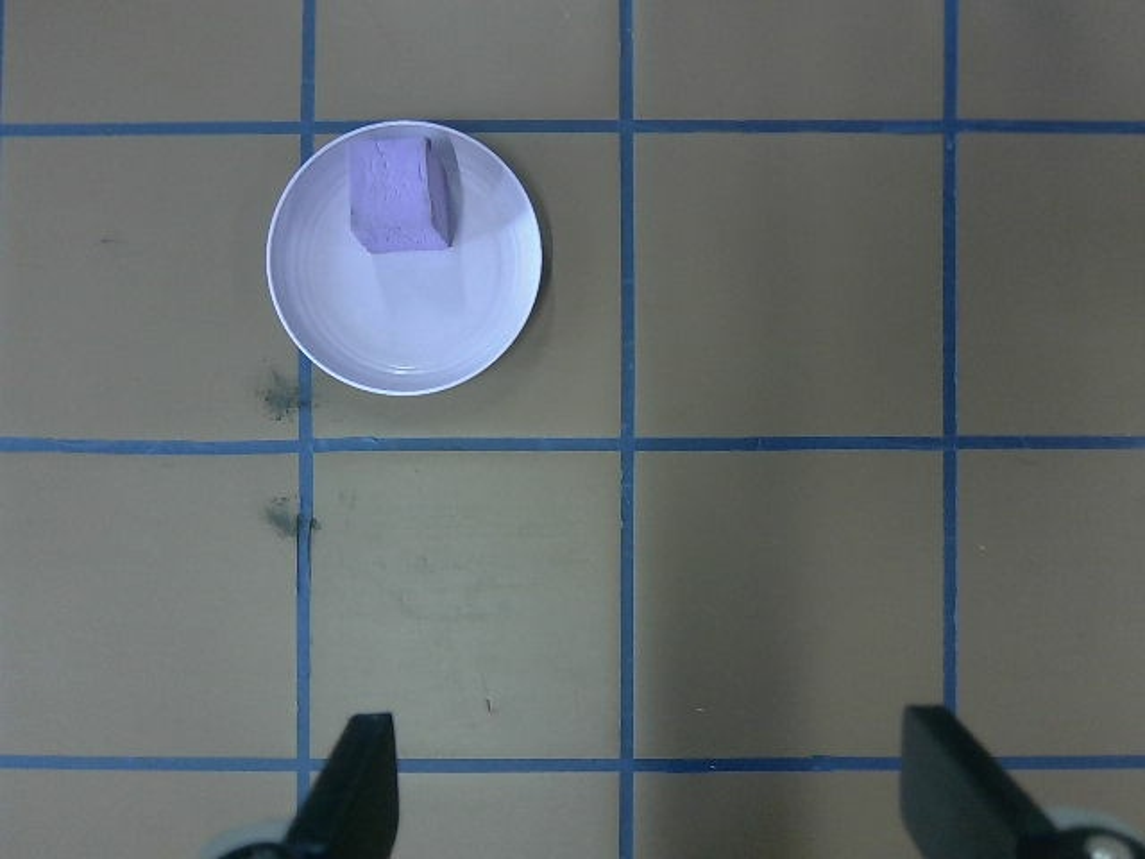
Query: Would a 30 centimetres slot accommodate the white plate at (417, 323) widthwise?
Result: Yes
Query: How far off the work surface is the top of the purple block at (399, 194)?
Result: Approximately 6.6 centimetres
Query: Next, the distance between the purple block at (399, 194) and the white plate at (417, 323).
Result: Approximately 10.0 centimetres
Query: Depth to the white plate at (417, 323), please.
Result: Approximately 61.8 centimetres
